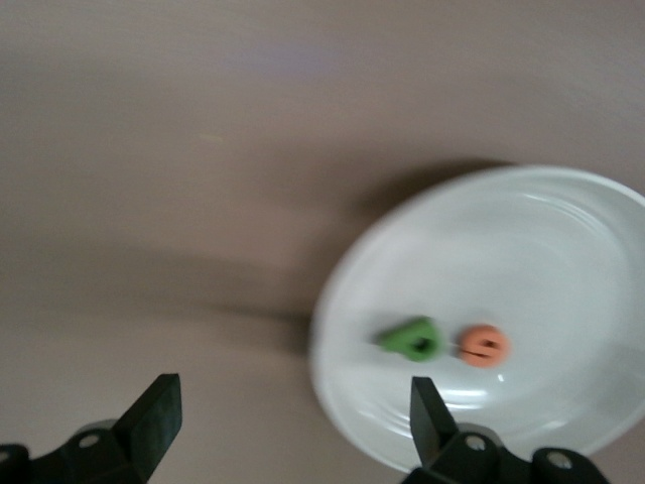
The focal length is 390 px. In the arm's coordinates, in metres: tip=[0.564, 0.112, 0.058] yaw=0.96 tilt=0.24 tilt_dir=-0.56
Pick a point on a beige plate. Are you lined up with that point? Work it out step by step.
Beige plate: pixel (564, 232)
Spot straight below the gripper: (303, 312)
Error right in the image: about 0.134 m
Error up in the image: about 0.050 m
Image right, in the arm's axes = (cos(yaw), sin(yaw)) = (cos(0.96), sin(0.96)) = (0.574, 0.819)
Image up, in the arm's axes = (-sin(yaw), cos(yaw)) = (-0.819, 0.574)
Move = error right * image right + error up * image up = 0.134 * (0.574, 0.819) + 0.050 * (-0.819, 0.574) = (0.036, 0.138) m
Goal = tip + move = (0.564, 0.112) + (0.036, 0.138) = (0.600, 0.250) m
Length of the move = sqrt(0.036^2 + 0.138^2) = 0.143 m
Lined up (within 0.02 m)? 0.143 >= 0.02, so no
